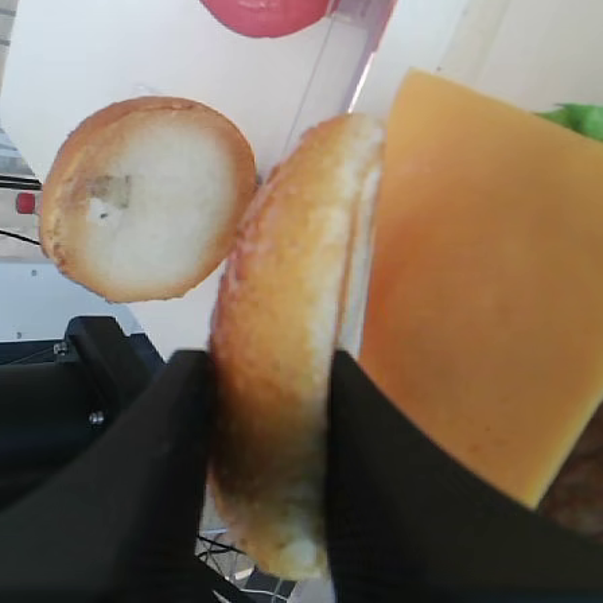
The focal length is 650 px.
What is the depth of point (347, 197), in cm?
10.6
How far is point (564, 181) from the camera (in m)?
0.152
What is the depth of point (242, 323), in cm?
10.6
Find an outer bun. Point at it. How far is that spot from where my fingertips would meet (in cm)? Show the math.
Where the fingertips would meet: at (259, 394), depth ~ 12.2 cm
Outer bun: at (292, 287), depth ~ 10.2 cm
Forward = object depth - fingertip depth = 10.2 - 12.2 = -2.0 cm
Right of the fingertips ~ 0.5 cm
Down from the fingertips ~ -2.1 cm
Total distance = sqrt(forward**2 + right**2 + down**2) = sqrt((-2.0)**2 + 0.5**2 + (-2.1)**2) = 2.9 cm
